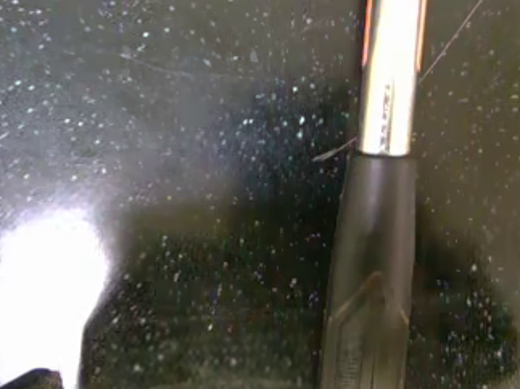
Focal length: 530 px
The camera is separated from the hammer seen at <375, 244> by 0.098 m.
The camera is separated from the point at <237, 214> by 0.107 m.
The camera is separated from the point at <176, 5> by 0.105 m.
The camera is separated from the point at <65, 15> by 0.106 m.
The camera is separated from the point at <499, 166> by 0.105 m.
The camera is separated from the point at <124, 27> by 0.105 m.
